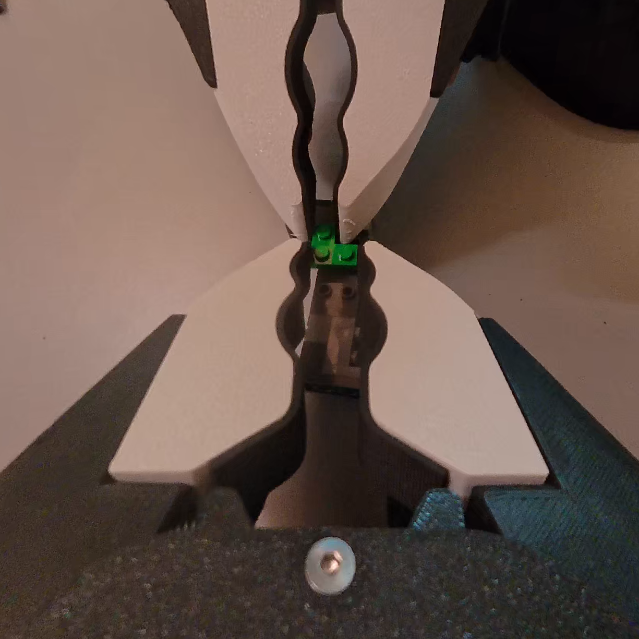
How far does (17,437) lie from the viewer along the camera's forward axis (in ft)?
0.569

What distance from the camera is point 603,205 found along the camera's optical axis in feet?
0.511

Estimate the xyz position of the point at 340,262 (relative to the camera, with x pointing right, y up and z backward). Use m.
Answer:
(0.008, 0.020, -0.140)

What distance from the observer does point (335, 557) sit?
0.180 ft

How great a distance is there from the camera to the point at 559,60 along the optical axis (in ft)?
0.526

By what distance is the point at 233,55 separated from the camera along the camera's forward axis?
0.364ft

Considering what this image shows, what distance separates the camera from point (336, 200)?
129mm

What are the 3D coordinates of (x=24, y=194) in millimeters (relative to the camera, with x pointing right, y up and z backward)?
(-143, 63, -206)

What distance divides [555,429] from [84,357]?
0.172m

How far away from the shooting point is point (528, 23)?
166 mm

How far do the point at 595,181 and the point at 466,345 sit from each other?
0.407ft

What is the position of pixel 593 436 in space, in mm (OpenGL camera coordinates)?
(45, -19, -70)

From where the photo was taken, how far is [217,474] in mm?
67

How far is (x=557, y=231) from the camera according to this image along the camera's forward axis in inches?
6.16
